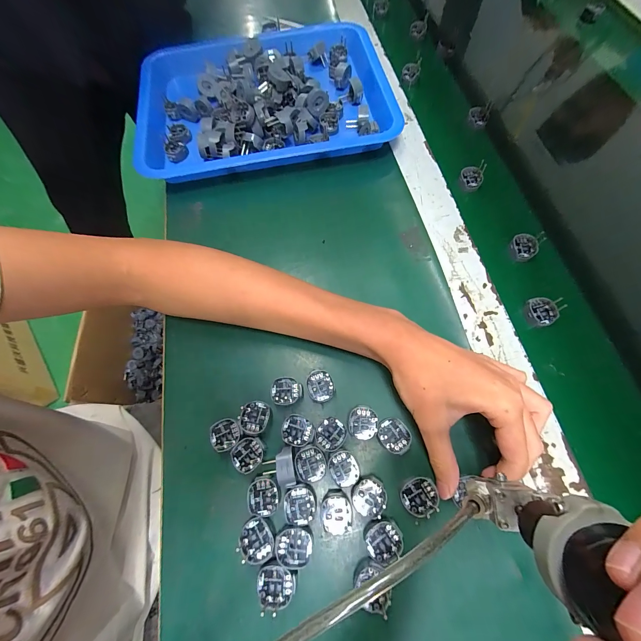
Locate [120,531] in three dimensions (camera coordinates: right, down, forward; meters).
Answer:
(-0.239, 0.252, 0.345)

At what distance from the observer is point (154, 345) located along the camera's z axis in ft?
2.526

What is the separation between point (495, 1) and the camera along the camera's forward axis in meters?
0.808

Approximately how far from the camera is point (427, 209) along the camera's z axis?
1.116 feet

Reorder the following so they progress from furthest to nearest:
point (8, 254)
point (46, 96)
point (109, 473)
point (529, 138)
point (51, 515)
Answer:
point (529, 138) → point (46, 96) → point (109, 473) → point (51, 515) → point (8, 254)

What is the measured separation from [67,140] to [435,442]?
740mm

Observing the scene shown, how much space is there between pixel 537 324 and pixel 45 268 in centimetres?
41.8

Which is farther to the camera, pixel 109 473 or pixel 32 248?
pixel 109 473

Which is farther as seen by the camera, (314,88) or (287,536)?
(314,88)

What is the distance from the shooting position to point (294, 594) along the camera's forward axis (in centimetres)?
20.9

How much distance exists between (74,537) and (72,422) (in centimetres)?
10.6

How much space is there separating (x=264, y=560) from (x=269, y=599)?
2.3 centimetres

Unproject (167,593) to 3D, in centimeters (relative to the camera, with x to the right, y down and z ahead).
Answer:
(-11.7, 20.9, 22.1)

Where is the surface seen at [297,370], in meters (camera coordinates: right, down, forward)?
(-0.022, 0.048, 0.277)

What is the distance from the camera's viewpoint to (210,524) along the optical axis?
231 millimetres

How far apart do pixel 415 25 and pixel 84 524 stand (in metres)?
0.786

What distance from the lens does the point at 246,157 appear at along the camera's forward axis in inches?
13.25

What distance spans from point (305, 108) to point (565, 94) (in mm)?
1046

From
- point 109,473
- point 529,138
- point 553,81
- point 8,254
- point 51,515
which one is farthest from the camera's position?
point 529,138

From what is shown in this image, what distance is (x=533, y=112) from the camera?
38.36 inches

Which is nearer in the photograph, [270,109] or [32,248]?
[32,248]

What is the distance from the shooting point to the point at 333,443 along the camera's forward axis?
243 mm

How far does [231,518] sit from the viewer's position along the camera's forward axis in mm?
229
